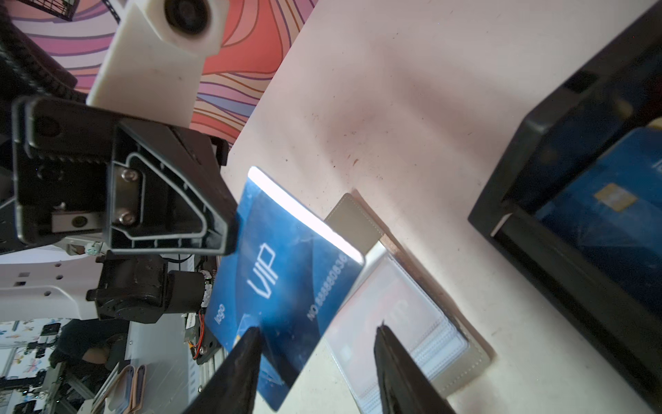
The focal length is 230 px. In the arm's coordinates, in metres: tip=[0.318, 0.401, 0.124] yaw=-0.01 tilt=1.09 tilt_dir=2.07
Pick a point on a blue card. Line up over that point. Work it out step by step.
Blue card: pixel (286, 279)
Spot straight below the gripper: (315, 338)
Offset right in the picture: about 0.008 m (measured in the arm's xy plane; from this camera angle, the point appears left of the landing spot)
Offset up in the picture: about 0.019 m
Picture right, in the arm's axes = (cos(yaw), sin(yaw)) = (cos(-0.01), sin(-0.01)) = (1.000, -0.010)
Picture up, in the arm's axes = (-sin(yaw), cos(yaw)) = (0.010, 1.000)
Move = offset right * picture right + offset up * picture up = 0.008 * (1.000, -0.010) + 0.019 * (0.010, 1.000) = (0.008, 0.019) m
Target = tip + move = (0.318, 0.401) + (0.008, 0.019) = (0.326, 0.420) m
Distance to move = sqrt(0.008^2 + 0.019^2) = 0.021 m
Lined up already (within 0.02 m)? 0.021 >= 0.02, so no
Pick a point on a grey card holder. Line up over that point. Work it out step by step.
Grey card holder: pixel (364, 229)
Spot straight below the gripper: (315, 338)
Offset right in the picture: about -0.034 m (measured in the arm's xy plane; from this camera angle, the point appears right of the landing spot)
Offset up in the picture: about 0.078 m
Picture right, in the arm's axes = (cos(yaw), sin(yaw)) = (cos(-0.01), sin(-0.01)) = (1.000, -0.010)
Picture up, in the arm's axes = (-sin(yaw), cos(yaw)) = (0.010, 1.000)
Move = offset right * picture right + offset up * picture up = -0.034 * (1.000, -0.010) + 0.078 * (0.010, 1.000) = (-0.033, 0.078) m
Target = tip + move = (0.318, 0.401) + (-0.033, 0.078) = (0.285, 0.479) m
Distance to move = sqrt((-0.033)^2 + 0.078^2) = 0.085 m
Lined up already (within 0.02 m)? 0.085 >= 0.02, so no
